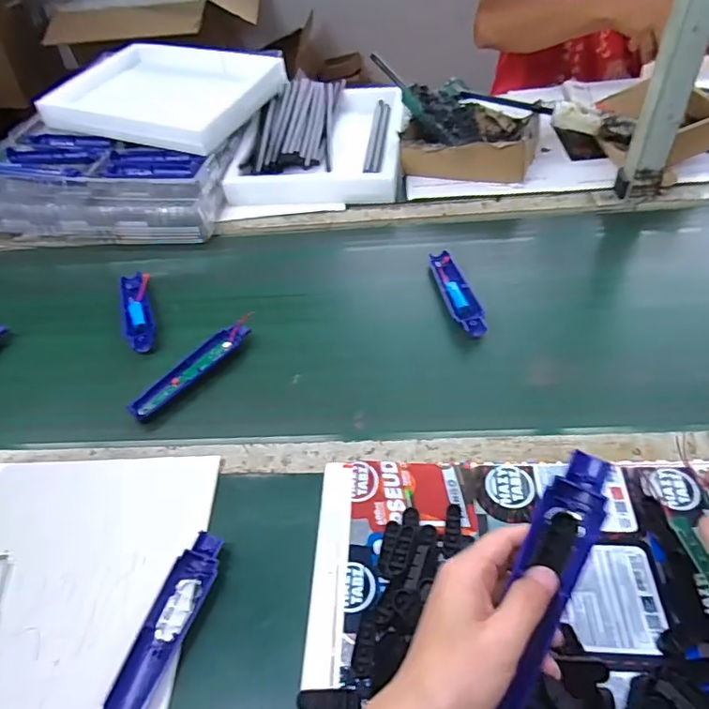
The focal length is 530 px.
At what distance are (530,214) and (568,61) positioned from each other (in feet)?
1.75

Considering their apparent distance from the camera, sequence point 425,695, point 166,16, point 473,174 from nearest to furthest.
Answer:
point 425,695
point 473,174
point 166,16

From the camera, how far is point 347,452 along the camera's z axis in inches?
21.69

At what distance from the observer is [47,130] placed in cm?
99.0

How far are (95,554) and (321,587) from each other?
22.3cm

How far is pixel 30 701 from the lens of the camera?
41.9 cm

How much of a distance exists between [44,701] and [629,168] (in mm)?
932

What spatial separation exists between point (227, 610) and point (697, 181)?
912 mm

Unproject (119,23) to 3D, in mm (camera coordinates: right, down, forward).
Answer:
(-760, -1069, 1701)

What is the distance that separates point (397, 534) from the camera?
0.46 m

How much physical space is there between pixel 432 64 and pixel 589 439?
7.051 feet

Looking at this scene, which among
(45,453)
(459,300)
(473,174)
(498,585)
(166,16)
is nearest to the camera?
(498,585)

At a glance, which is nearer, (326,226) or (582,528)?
(582,528)

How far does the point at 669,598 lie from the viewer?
1.381 feet

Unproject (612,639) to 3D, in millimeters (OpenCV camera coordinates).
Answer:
(200, 220, 407)

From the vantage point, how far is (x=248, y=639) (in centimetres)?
43.8

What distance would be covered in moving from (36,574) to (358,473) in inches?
12.44

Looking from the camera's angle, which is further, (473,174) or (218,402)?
(473,174)

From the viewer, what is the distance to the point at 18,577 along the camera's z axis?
1.606 ft

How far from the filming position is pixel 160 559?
1.628 ft

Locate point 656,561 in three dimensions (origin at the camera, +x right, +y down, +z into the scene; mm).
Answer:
(252, 173, 440)

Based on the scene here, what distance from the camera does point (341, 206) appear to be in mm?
861

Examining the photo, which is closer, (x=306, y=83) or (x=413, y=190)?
(x=413, y=190)
